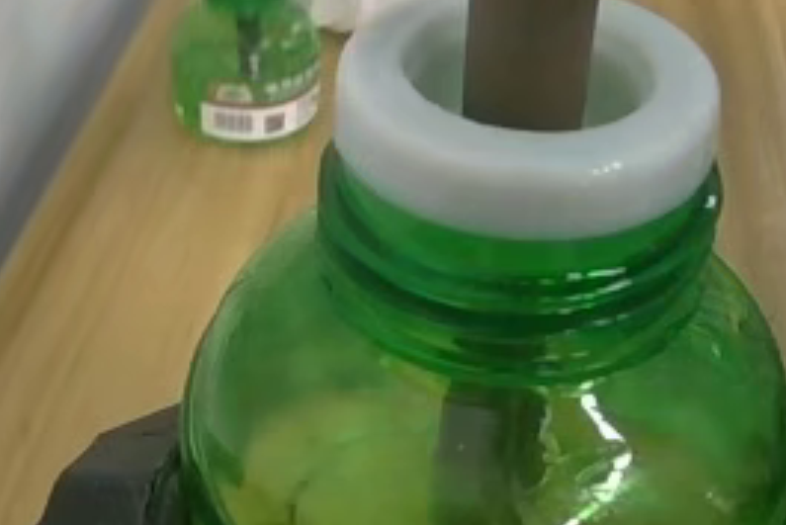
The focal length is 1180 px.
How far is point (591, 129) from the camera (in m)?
0.071
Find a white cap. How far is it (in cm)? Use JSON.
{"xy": [606, 176], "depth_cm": 6.1}
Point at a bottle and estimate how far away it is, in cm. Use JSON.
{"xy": [493, 473], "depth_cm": 7.0}
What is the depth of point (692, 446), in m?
0.073
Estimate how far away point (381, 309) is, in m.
0.070
